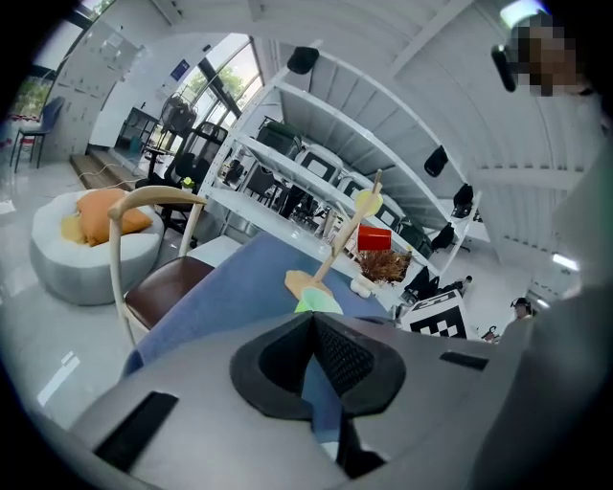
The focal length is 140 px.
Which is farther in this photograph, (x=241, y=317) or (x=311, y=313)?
(x=241, y=317)

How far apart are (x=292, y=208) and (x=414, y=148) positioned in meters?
2.02

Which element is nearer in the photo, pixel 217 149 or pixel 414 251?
pixel 414 251

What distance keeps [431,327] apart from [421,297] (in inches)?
54.23

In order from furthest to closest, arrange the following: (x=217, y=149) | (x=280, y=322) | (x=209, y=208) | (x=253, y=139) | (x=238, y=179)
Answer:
(x=238, y=179) > (x=209, y=208) > (x=217, y=149) > (x=253, y=139) > (x=280, y=322)

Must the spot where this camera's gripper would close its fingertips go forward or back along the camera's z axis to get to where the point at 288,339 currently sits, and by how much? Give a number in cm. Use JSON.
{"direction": "back", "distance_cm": 3.4}

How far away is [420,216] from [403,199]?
1.019 feet

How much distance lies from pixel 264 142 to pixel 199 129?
910mm

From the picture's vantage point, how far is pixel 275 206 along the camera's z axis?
4.42 metres

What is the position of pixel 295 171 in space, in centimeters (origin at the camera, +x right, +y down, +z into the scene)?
(-8.1, -38.9, 74.0)

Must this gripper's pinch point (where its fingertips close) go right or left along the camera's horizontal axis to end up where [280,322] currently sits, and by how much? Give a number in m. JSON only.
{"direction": "left", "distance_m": 0.028}

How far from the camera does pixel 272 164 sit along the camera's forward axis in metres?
0.98

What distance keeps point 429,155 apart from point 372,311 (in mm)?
1359

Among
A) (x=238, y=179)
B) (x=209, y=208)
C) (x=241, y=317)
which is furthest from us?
(x=238, y=179)

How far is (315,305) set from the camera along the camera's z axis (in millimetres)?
238

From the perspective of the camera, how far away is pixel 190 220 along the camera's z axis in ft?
1.56

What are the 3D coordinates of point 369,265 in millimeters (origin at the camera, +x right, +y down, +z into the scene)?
(234, 91, 547)

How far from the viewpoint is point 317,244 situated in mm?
1133

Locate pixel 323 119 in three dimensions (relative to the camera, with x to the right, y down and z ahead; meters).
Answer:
(0.087, -0.838, 0.798)

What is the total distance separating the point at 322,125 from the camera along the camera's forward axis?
886mm

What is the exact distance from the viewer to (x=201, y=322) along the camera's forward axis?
14.1 centimetres

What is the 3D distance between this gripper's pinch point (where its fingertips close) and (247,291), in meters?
0.19

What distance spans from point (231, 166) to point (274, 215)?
16.373 feet

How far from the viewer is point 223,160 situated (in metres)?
0.70

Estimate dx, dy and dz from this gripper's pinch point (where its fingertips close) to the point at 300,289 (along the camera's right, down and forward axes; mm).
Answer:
(-33, 65, 242)

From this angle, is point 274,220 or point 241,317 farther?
point 274,220

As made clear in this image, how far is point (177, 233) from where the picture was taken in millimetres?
1123
